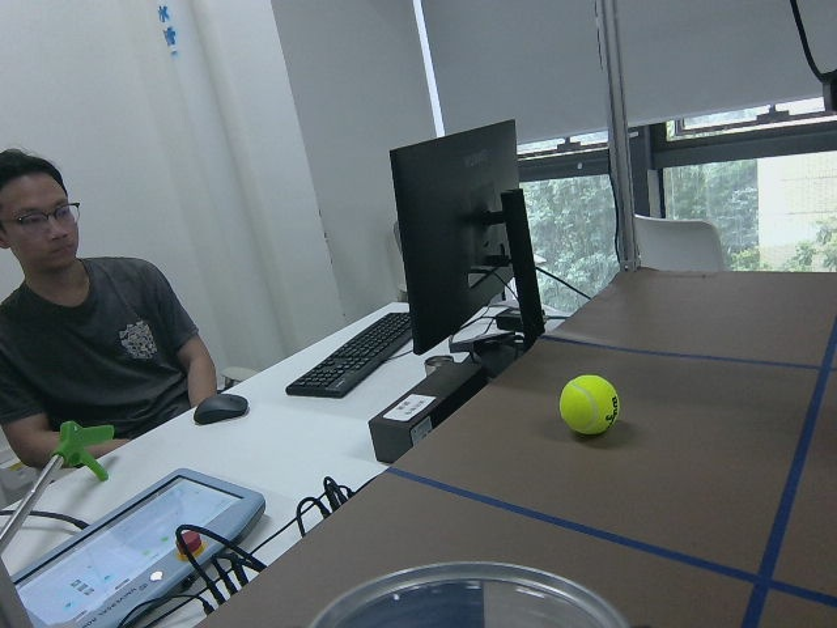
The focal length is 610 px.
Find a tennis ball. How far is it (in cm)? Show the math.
Location: (589, 404)
Edges: (560, 404), (619, 404)
Apparent span = 619 − 560 = 59 px
Real span ≈ 6.6 cm
Depth = focal length × real span / apparent span = 610 × 6.6 / 59 = 68.2 cm
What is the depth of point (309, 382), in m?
1.242
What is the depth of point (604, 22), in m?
1.132
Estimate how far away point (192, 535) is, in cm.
75.6
